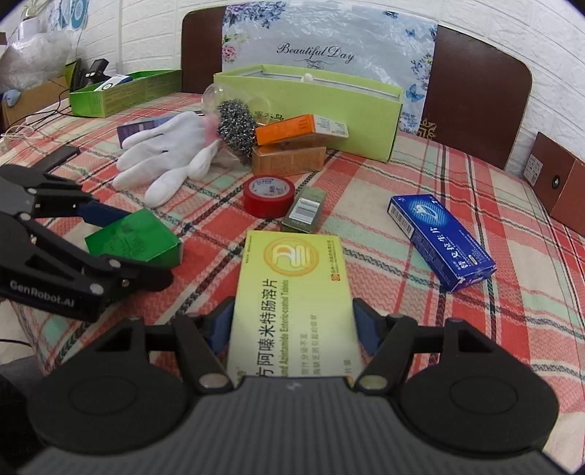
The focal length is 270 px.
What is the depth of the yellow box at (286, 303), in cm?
13.4
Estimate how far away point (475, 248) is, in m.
0.194
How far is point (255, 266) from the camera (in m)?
0.145
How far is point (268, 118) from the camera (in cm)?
35.7
